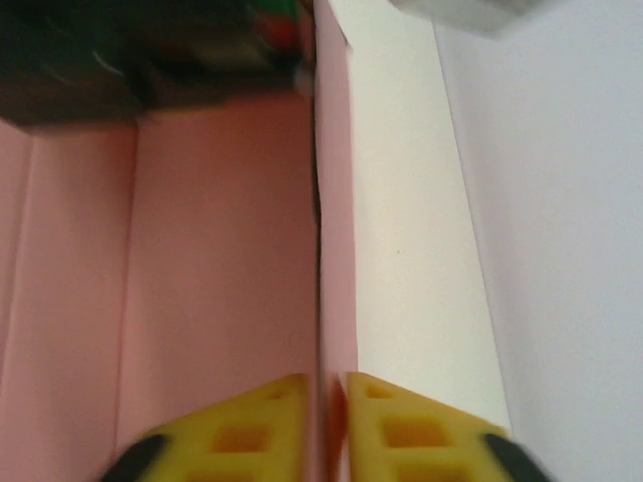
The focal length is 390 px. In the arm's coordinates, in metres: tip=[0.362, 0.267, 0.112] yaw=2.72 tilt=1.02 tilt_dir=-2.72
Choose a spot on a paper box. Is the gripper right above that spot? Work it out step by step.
Paper box: pixel (212, 261)
Where the gripper would land: (126, 365)
Error right in the image: about 0.019 m
Error up in the image: about 0.046 m
Image right, in the arm's axes = (cos(yaw), sin(yaw)) = (cos(2.72), sin(2.72)) = (-0.912, 0.409)
Image up, in the arm's axes = (-sin(yaw), cos(yaw)) = (-0.409, -0.912)
Move = error right * image right + error up * image up = 0.019 * (-0.912, 0.409) + 0.046 * (-0.409, -0.912) = (-0.036, -0.034) m
New position = tip + move = (0.362, 0.267) + (-0.036, -0.034) = (0.326, 0.233) m
Length of the move = sqrt((-0.036)^2 + (-0.034)^2) = 0.050 m
Lined up (within 0.02 m)? 0.050 >= 0.02, so no
